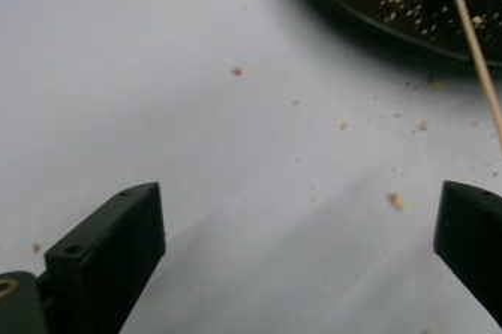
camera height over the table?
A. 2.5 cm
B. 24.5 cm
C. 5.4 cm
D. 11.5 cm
D. 11.5 cm
